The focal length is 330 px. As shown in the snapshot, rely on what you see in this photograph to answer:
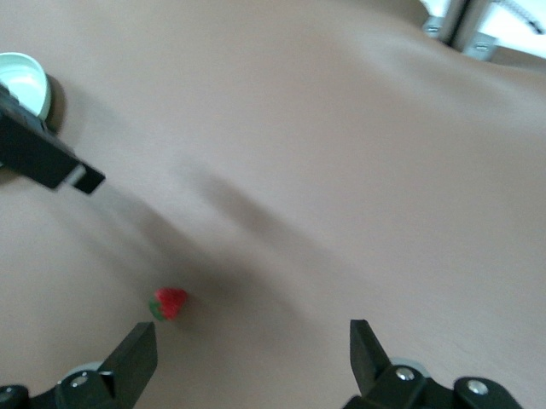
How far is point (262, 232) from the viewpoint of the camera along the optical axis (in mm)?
346

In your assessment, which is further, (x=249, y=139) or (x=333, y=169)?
(x=249, y=139)

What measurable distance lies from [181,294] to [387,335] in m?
0.202

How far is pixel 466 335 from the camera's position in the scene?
0.930 ft

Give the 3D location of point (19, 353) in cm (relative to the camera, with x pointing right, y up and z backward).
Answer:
(-27.0, -15.6, -34.5)

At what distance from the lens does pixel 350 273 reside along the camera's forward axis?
0.317 m

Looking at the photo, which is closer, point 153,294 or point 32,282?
point 153,294

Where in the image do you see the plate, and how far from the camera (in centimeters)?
(26, 81), 46.0 centimeters

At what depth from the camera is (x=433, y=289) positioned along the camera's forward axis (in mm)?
300

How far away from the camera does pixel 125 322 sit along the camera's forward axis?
0.338 metres

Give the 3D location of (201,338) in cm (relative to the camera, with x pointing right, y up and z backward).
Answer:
(-7.2, -13.0, -32.1)

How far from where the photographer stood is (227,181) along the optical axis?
37.2cm

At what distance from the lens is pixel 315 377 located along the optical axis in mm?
294

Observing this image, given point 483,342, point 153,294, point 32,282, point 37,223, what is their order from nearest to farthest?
point 483,342, point 153,294, point 32,282, point 37,223

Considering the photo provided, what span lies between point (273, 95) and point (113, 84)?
0.755ft

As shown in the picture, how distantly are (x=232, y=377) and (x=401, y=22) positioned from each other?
440 millimetres

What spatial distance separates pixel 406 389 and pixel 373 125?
1.016ft

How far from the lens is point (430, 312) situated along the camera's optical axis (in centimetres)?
29.4
